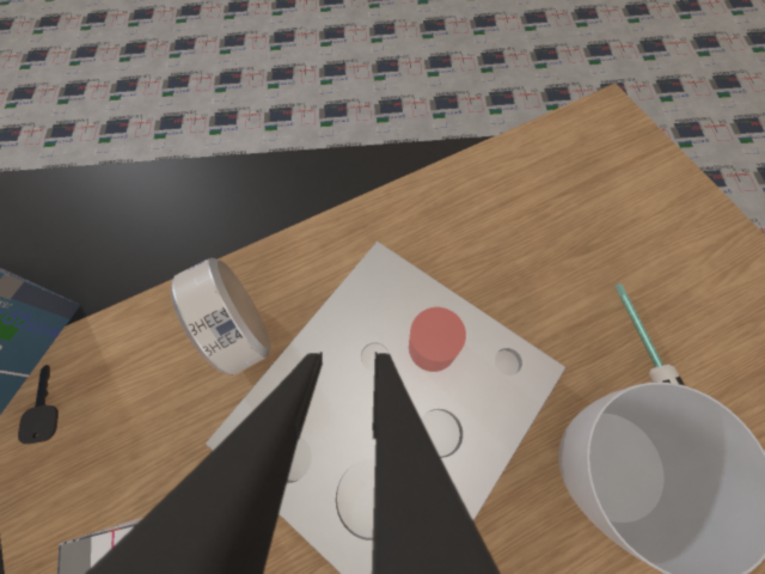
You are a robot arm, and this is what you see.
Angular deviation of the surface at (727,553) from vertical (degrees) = 4
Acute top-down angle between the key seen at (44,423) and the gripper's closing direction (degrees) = 81
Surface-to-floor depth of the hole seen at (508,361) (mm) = 9
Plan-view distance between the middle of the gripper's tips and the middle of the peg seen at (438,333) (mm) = 57
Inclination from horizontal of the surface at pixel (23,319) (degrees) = 90
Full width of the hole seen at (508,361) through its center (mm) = 20
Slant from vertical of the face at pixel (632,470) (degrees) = 90
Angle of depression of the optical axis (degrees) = 69
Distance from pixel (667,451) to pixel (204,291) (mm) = 340
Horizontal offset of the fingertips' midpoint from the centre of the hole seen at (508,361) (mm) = 100
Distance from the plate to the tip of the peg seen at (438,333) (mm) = 43
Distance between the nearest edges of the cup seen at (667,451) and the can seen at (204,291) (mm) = 214
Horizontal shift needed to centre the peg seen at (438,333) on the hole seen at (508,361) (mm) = 56
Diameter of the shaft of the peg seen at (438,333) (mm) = 36
